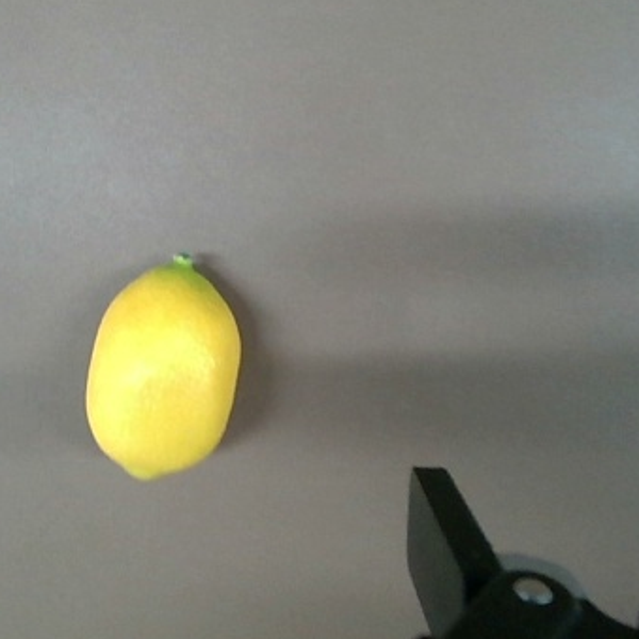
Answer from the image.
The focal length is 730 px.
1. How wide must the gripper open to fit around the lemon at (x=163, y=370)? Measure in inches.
Something like 2.4 in.
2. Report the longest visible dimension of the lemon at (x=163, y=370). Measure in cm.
Roughly 9.6 cm at its longest.
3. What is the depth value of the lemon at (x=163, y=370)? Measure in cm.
It's about 28.6 cm away.
